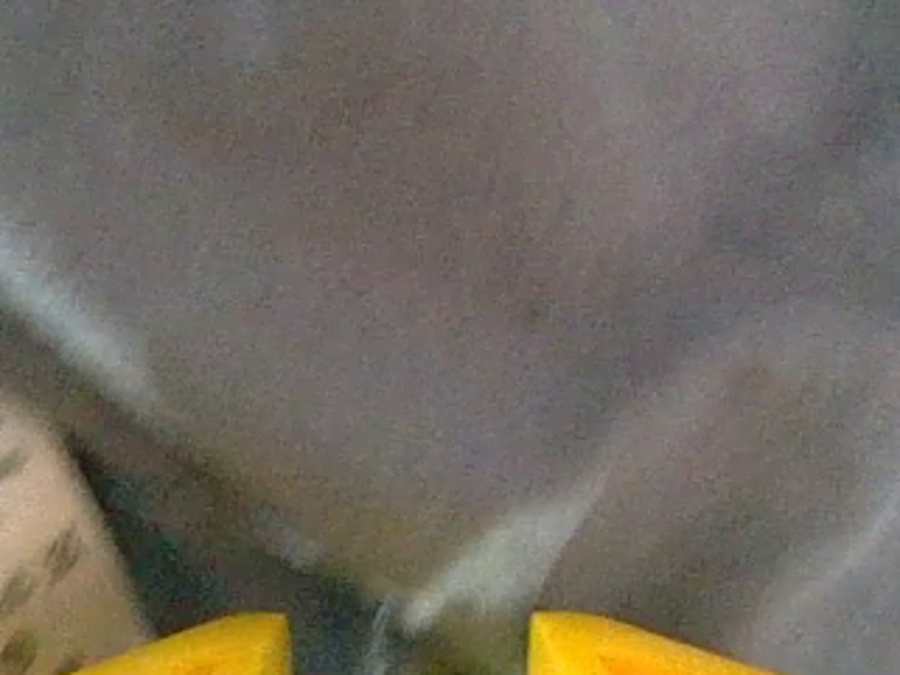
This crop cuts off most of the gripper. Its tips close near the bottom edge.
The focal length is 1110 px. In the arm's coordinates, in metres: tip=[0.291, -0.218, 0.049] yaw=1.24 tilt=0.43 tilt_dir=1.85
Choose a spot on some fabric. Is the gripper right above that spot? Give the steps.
Fabric: pixel (615, 85)
Where the gripper would land: (349, 580)
Offset right in the image ≈ 0.032 m
Offset up in the image ≈ 0.047 m
Image right, in the arm's axes = (cos(yaw), sin(yaw)) = (cos(1.24), sin(1.24)) = (0.325, 0.946)
Image up, in the arm's axes = (-sin(yaw), cos(yaw)) = (-0.946, 0.325)
Move = offset right × image right + offset up × image up = 0.032 × (0.325, 0.946) + 0.047 × (-0.946, 0.325) = (-0.034, 0.046) m
Goal = tip + move = (0.291, -0.218) + (-0.034, 0.046) = (0.257, -0.172) m
Length of the move = √((-0.034)² + 0.046²) = 0.057 m
Lined up (within 0.02 m)? 0.057 ≥ 0.02, so no
